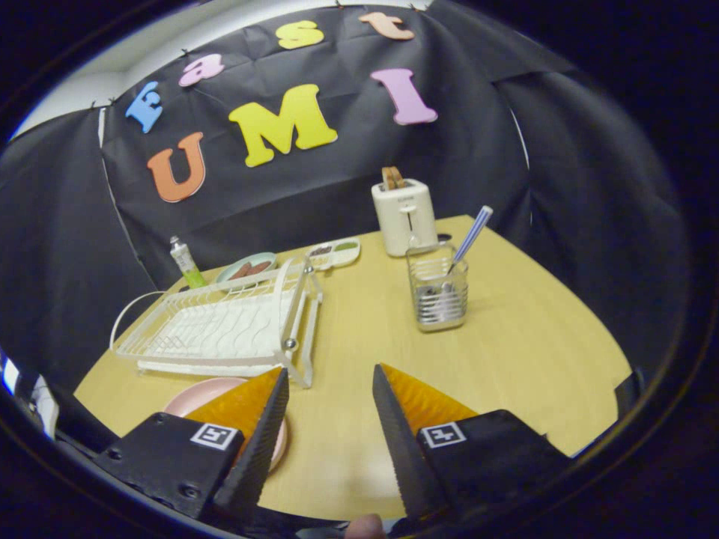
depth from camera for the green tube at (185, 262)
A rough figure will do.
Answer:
61cm
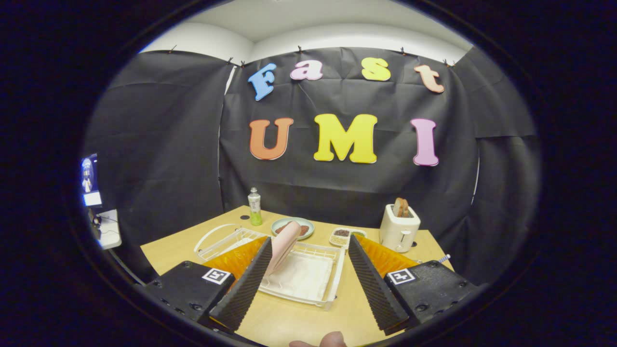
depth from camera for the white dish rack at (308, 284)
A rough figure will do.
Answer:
34cm
